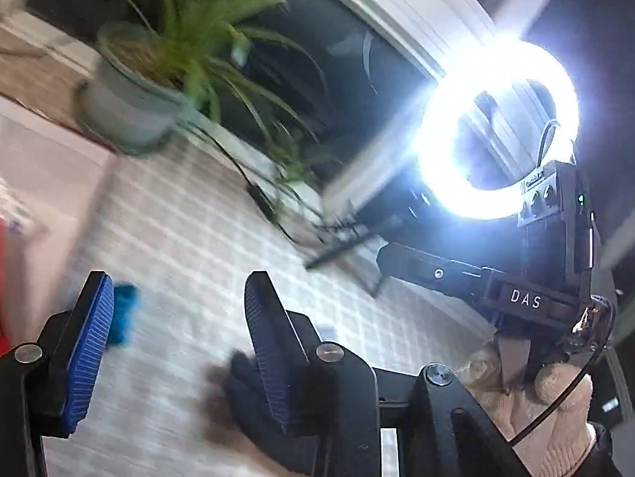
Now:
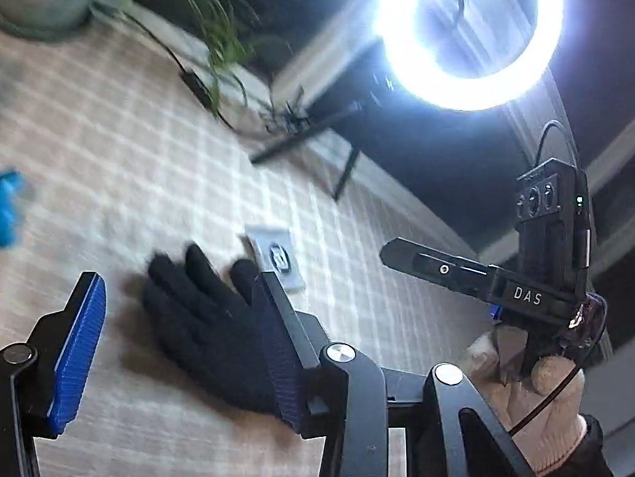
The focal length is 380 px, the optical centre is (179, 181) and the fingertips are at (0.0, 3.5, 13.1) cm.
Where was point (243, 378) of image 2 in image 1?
[296, 448]
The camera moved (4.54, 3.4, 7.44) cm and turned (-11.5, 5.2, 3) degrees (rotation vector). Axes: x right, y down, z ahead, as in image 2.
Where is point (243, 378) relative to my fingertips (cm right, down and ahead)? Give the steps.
Same point in image 1: (296, 448)
Lens distortion: too large to triangulate
Estimated depth ≈ 25.8 cm
Right of the camera ≈ 4.8 cm
Down from the camera ≈ 14.9 cm
From the fingertips = (right, down, depth) − fingertips = (4.8, 14.9, 25.8) − (0.0, 3.5, 13.1) = (4.8, 11.4, 12.7) cm
Would closing now pinch that exact spot? no
